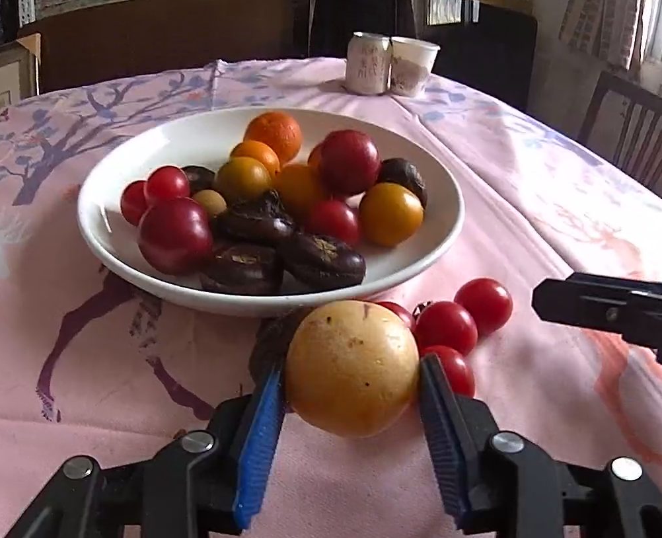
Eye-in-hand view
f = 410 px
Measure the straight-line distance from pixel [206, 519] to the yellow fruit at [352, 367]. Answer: 2.2 inches
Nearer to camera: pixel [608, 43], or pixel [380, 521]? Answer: pixel [380, 521]
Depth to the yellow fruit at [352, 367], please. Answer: 4.2 inches
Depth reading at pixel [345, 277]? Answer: 7.2 inches
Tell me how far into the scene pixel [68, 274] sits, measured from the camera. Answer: 8.5 inches
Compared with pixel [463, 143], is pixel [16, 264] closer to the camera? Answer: yes
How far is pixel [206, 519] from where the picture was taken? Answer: 2.6 inches
